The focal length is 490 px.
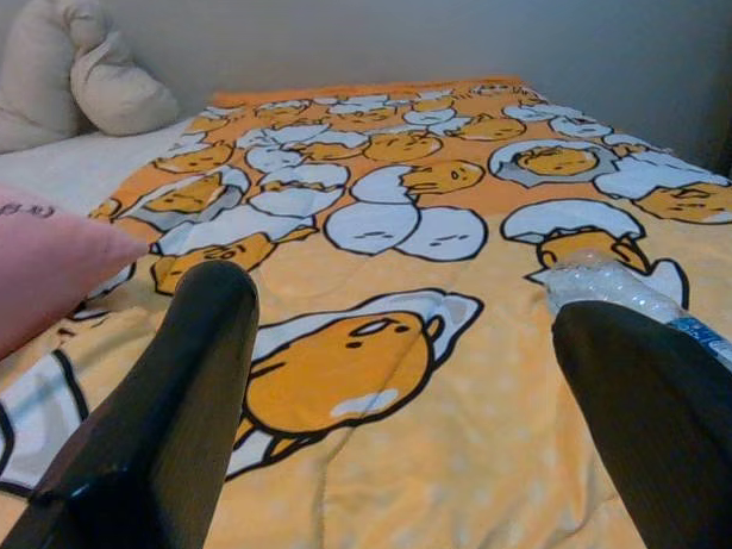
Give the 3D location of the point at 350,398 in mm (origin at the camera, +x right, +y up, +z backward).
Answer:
(-10, -84, -333)

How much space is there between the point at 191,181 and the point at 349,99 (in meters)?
0.561

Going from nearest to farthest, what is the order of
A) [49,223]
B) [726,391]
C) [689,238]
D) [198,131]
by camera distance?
[726,391] → [49,223] → [689,238] → [198,131]

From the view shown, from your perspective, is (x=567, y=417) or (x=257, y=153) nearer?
(x=567, y=417)

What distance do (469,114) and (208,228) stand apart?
0.607m

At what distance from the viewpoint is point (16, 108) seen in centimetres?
108.8

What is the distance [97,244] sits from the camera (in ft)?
1.319

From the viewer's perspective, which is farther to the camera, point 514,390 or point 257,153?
point 257,153

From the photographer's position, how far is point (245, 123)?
1075 mm

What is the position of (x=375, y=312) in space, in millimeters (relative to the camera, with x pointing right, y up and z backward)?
(8, -33, -416)

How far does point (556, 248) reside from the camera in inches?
19.15

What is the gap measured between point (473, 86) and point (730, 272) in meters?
0.929

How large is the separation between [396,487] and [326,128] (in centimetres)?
82.3

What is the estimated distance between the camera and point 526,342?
36.8cm

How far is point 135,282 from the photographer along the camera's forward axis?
493 millimetres

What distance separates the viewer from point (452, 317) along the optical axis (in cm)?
40.1

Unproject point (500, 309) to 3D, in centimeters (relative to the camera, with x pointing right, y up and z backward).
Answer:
(11.1, -2.9, -40.4)

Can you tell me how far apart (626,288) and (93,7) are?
1.208 m

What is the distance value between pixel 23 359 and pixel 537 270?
42.7 centimetres

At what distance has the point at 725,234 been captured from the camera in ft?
1.577

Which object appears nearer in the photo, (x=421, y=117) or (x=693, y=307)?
(x=693, y=307)

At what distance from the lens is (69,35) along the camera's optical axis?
1066 millimetres

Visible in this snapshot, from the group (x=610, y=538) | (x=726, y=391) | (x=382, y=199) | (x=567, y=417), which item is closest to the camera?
(x=726, y=391)
